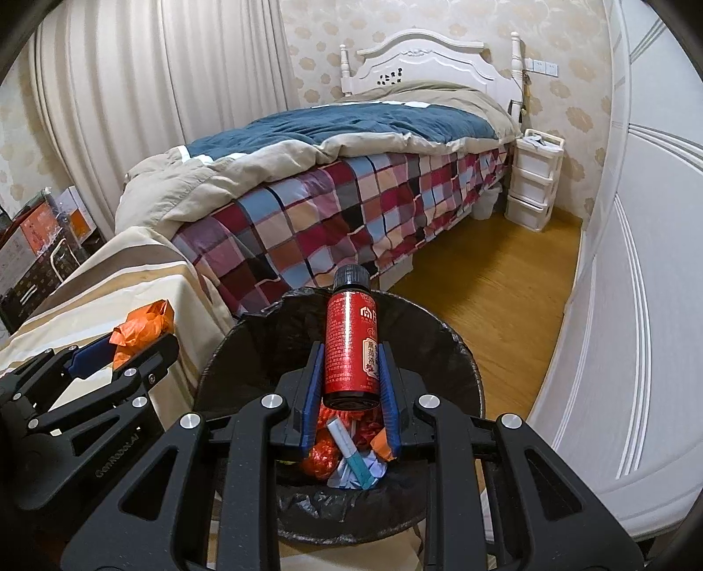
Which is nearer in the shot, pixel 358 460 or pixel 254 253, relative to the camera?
pixel 358 460

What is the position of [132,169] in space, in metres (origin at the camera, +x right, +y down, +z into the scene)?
(-0.929, -0.482, 0.787)

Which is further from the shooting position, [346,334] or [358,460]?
[358,460]

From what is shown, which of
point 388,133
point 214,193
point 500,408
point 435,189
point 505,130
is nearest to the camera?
point 214,193

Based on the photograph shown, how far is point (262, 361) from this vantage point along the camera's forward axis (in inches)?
12.53

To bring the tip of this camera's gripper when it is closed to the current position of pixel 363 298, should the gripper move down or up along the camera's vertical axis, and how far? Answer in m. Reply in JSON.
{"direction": "up", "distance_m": 0.029}

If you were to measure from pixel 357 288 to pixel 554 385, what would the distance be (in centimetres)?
73.6

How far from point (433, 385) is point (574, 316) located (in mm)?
794

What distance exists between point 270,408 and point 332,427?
0.206 m

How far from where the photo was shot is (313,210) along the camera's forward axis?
1.772 ft

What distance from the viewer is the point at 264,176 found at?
1.480ft

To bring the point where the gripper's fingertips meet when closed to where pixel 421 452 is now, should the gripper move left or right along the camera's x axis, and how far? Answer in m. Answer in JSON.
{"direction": "right", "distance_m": 0.018}

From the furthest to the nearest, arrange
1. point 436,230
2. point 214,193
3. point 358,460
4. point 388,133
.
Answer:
point 436,230, point 388,133, point 214,193, point 358,460

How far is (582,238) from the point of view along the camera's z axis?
1.234 m

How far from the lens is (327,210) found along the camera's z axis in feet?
1.868

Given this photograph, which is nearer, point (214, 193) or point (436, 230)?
point (214, 193)

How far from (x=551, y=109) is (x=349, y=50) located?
5.822 feet

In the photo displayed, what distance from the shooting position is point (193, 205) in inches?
15.02

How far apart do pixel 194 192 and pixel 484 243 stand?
1.338 metres

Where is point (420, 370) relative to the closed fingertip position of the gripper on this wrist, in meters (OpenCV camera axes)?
(0.072, 0.056, 0.145)

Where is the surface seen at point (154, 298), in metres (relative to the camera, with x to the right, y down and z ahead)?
(-0.210, 0.016, 0.231)

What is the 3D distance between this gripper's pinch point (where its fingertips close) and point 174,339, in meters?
0.106

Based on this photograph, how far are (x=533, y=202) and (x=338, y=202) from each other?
131.4 centimetres

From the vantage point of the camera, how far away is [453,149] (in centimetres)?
79.1

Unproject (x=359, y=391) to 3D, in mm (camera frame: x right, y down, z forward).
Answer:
(3, 40, 96)

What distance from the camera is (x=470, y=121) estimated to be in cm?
90.5

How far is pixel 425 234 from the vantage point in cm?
90.6
